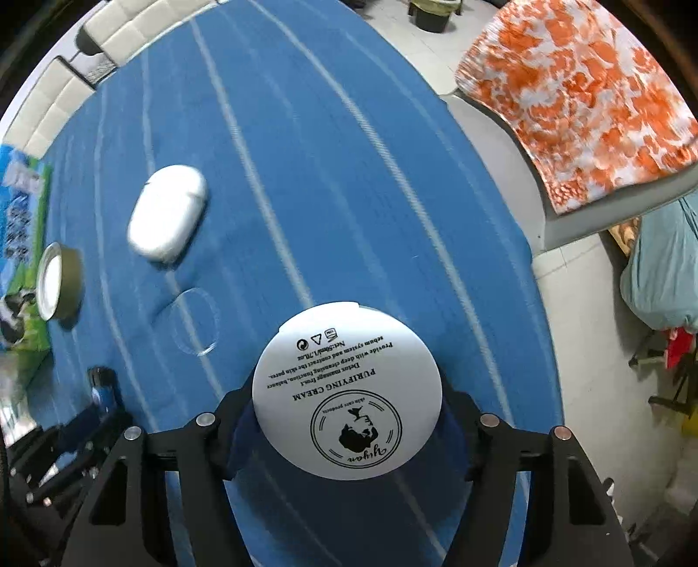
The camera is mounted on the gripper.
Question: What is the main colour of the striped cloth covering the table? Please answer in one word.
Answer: Blue

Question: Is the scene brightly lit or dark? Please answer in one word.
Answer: Bright

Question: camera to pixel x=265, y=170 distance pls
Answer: About 5.4 inches

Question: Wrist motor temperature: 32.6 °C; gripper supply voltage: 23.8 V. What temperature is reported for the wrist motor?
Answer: The reported wrist motor temperature is 32.6 °C.

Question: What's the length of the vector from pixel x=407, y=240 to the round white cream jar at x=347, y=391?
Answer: About 3.2 inches

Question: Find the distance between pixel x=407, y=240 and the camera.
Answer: About 5.2 inches

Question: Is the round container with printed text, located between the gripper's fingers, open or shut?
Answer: The round container is shut.

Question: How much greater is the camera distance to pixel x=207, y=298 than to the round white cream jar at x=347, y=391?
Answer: About 1.8 inches

